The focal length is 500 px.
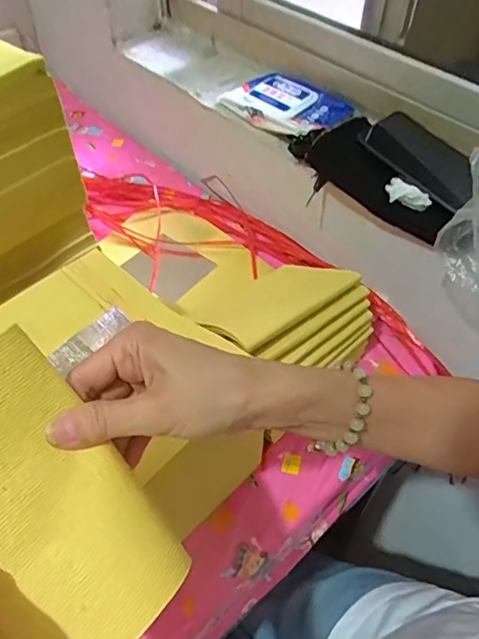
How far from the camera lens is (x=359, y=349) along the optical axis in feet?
1.850

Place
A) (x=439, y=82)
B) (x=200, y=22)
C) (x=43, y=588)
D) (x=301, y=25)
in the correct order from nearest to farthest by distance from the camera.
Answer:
(x=43, y=588), (x=439, y=82), (x=301, y=25), (x=200, y=22)

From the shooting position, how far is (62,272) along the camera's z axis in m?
0.484

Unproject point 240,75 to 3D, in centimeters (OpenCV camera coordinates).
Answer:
(0.2, -36.2, 74.8)

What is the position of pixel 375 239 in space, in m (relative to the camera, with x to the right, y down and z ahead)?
(0.150, -0.088, 0.556)

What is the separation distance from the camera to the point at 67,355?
0.441m

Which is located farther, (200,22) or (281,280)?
(200,22)

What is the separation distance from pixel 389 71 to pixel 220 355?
17.85 inches

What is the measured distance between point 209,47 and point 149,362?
0.684 meters

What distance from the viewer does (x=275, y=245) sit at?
68.6cm

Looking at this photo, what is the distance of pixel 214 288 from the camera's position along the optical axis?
27.39 inches

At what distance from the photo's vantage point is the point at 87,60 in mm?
946

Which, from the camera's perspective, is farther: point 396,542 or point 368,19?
point 396,542

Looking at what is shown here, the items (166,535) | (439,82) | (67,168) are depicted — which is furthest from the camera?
(439,82)

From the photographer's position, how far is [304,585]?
0.606 meters

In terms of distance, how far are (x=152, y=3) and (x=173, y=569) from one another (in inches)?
34.30

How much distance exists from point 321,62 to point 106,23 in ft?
1.352

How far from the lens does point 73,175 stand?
0.464m

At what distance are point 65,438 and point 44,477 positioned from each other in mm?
22

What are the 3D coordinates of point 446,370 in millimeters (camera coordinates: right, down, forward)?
(239, 59, 584)

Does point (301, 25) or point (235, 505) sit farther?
point (301, 25)

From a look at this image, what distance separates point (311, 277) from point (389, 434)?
26.6 cm

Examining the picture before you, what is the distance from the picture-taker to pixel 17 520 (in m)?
0.251
